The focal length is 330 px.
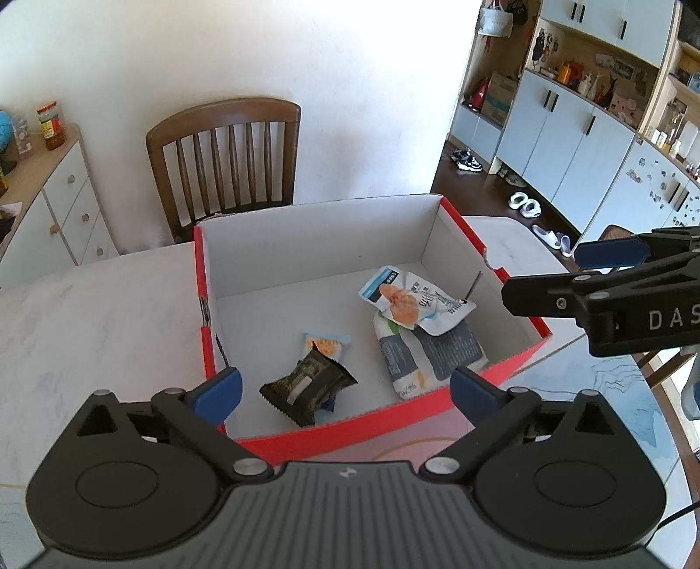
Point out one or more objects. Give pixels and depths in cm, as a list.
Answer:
- grey-white bag [432,355]: 30.6 cm
- wooden chair [228,161]: 89.9 cm
- red-and-white cardboard box [516,355]: 22.7 cm
- dark snack packet [306,387]: 25.5 cm

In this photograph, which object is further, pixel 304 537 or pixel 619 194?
pixel 619 194

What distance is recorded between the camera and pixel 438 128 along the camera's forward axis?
43.46 inches

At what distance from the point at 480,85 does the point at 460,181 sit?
95.0 centimetres

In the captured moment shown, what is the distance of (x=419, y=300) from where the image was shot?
318 mm

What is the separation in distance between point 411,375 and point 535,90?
2416 mm

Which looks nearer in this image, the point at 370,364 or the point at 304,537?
the point at 304,537

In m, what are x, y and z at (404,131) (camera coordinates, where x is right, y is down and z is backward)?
(0.210, -0.582, -1.077)

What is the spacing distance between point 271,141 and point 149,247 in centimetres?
60.2

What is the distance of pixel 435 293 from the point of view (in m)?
0.333

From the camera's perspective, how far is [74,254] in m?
0.635

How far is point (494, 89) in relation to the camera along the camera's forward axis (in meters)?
2.058

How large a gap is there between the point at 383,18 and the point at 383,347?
3.165 ft

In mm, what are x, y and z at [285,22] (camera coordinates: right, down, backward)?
(-169, -739, -663)

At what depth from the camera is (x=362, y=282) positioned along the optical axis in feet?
1.322

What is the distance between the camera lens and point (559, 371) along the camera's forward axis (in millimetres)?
350

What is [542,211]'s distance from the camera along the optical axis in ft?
6.847

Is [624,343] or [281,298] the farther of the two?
[281,298]
